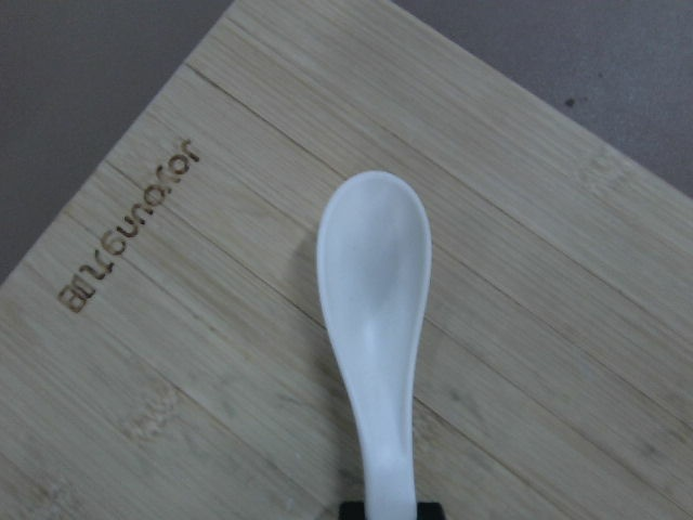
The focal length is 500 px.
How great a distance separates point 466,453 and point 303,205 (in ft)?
0.326

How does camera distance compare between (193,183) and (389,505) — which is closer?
(389,505)

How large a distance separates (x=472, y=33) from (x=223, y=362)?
5.96 inches

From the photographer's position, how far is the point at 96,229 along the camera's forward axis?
0.179 metres

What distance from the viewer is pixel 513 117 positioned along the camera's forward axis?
178 mm

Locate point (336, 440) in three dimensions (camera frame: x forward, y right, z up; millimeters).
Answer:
(166, -4, -60)

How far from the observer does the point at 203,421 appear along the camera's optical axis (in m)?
0.169

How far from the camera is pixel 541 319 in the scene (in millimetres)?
168

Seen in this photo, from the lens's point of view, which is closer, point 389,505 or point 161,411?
point 389,505

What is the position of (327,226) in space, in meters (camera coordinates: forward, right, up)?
(0.154, -0.006, 0.010)

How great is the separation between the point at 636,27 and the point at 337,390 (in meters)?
0.174

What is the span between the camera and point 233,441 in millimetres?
167

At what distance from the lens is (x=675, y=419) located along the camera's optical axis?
0.529 feet

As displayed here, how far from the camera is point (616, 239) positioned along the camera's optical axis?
0.171 meters

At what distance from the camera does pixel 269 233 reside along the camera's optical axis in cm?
17.6

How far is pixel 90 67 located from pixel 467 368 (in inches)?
6.95

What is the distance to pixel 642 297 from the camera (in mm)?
168

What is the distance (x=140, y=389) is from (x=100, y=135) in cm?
9.4

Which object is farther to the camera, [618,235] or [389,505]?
[618,235]

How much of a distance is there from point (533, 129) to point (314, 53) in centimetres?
8.4

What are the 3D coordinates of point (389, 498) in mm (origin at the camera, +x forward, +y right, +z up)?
(137, 11, -66)
